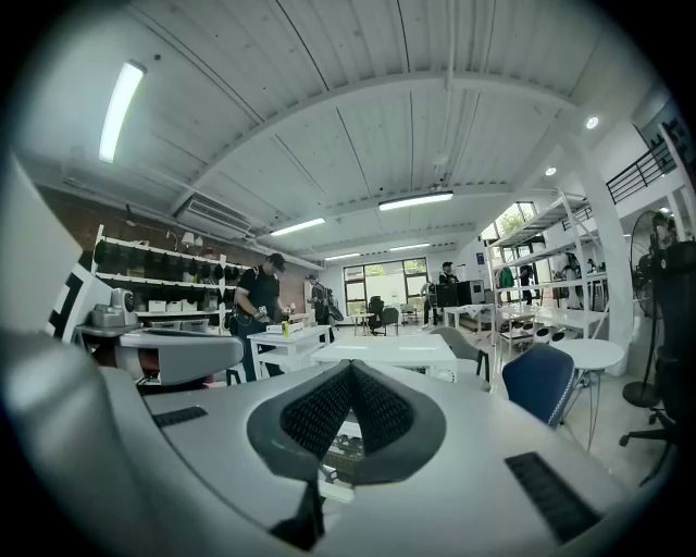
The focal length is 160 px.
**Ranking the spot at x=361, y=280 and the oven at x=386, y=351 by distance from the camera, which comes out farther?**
the spot at x=361, y=280

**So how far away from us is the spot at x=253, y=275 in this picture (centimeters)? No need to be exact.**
161 centimeters

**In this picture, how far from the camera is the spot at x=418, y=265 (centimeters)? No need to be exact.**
485 centimeters

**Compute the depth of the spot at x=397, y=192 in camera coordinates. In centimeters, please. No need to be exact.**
264 centimeters

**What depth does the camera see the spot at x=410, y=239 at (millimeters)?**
4347 millimeters

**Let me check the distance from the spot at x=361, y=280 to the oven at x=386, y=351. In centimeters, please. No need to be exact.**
459 centimeters

